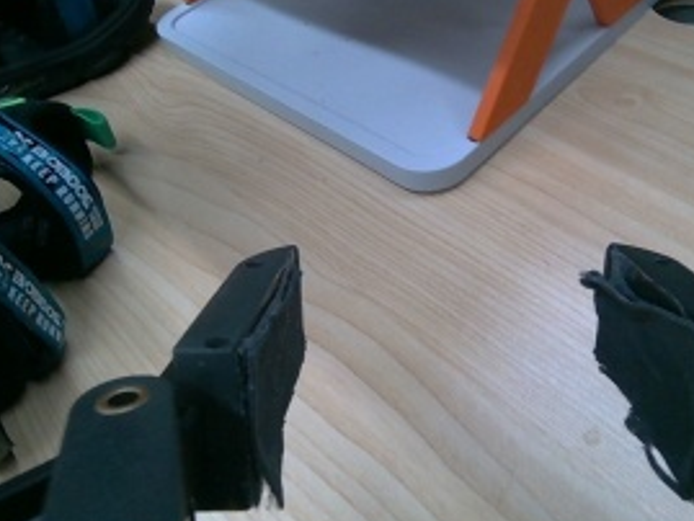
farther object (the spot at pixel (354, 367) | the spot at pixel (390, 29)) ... the spot at pixel (390, 29)
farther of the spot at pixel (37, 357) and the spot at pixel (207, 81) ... the spot at pixel (207, 81)
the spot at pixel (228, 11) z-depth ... 35.8 cm
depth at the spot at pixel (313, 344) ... 21.6 cm
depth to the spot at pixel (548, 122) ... 25.8 cm
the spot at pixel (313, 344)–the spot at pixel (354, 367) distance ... 2.0 cm
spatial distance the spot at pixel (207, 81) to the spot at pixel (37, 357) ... 18.3 cm
